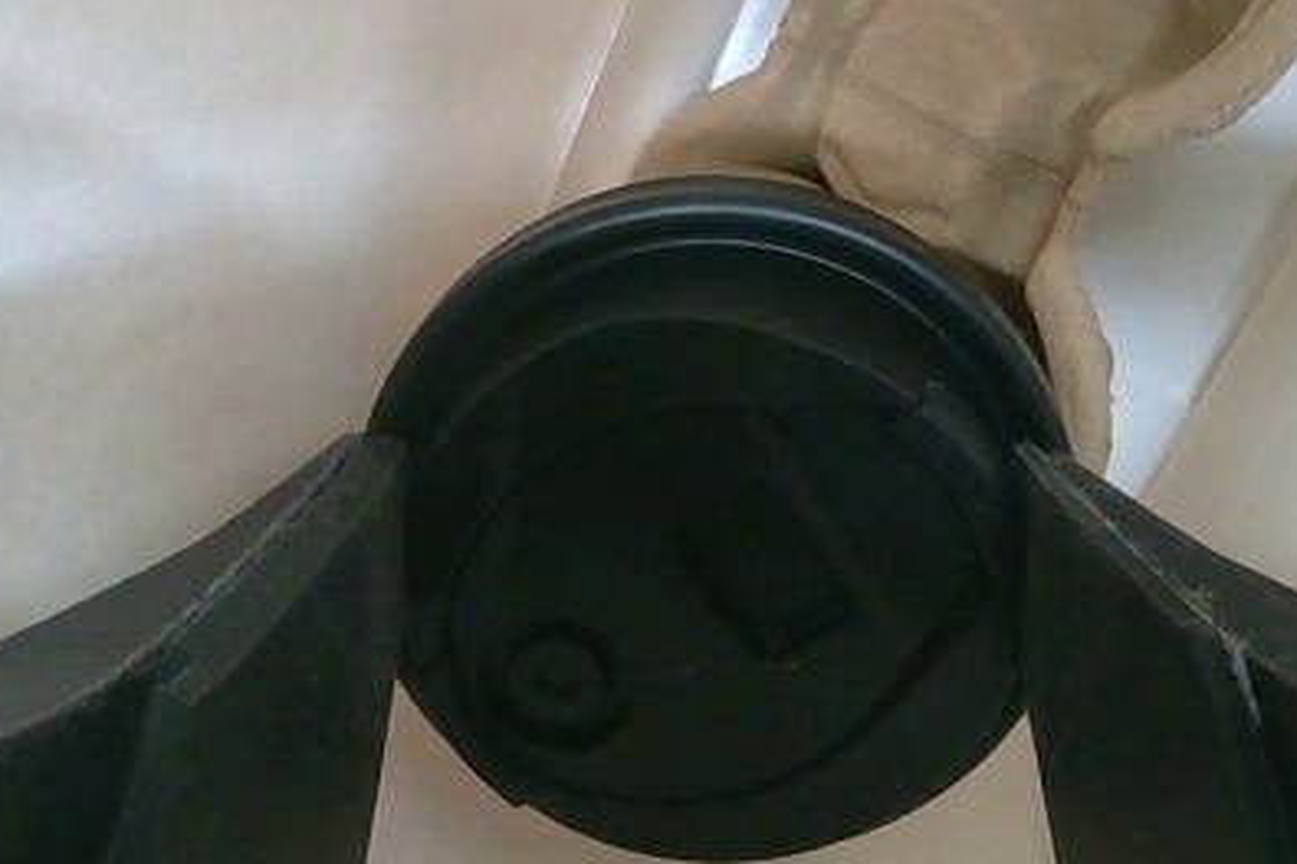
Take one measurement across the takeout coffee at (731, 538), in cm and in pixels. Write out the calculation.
Real span ≈ 7.9 cm
Opposite edges: (686, 180), (771, 855)
Span in pixels = √((771 − 686)² + (855 − 180)²) = 680 px
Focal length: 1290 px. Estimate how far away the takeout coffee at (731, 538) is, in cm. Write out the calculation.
Depth = focal length × real span ÷ span in pixels = 1290 × 7.9 ÷ 680 = 15.0 cm
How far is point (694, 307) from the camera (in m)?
0.135
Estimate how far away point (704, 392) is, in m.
0.135
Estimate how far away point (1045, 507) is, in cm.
13.6
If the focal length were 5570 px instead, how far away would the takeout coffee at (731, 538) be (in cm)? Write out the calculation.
Depth = focal length × real span ÷ span in pixels = 5570 × 7.9 ÷ 680 = 64.7 cm
